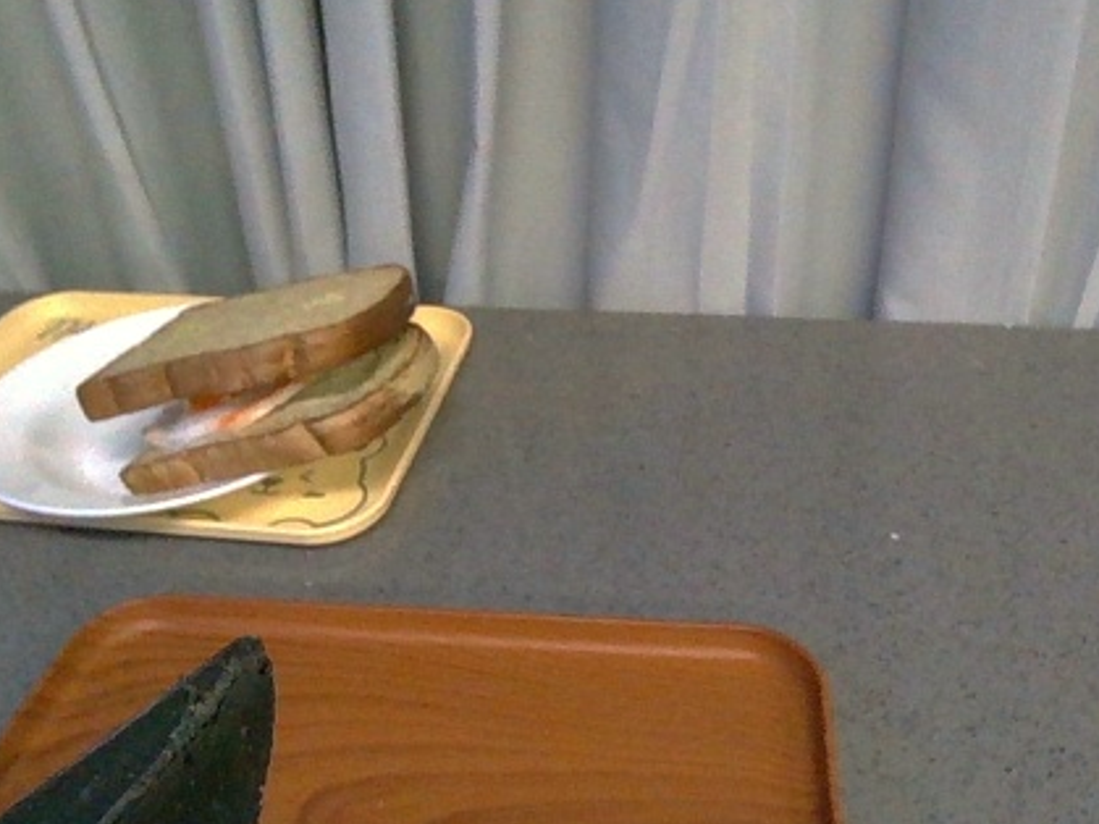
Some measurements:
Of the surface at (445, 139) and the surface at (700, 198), the surface at (700, 198) is lower.
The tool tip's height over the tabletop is 24.2 centimeters.
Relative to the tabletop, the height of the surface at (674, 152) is 11.5 centimeters.
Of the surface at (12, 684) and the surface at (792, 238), the surface at (792, 238) is higher.
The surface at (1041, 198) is 9.6 centimeters above the tabletop.
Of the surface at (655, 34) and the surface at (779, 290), the surface at (655, 34) is higher.
